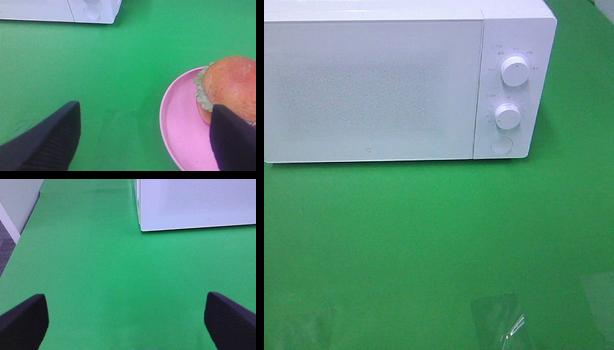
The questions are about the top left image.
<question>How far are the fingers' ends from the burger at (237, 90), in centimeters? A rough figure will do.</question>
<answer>Around 22 cm, I'd say.</answer>
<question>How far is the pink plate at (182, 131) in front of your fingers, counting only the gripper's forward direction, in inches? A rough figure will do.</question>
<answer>8 in or so.</answer>
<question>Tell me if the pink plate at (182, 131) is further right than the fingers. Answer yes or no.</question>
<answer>Yes.</answer>
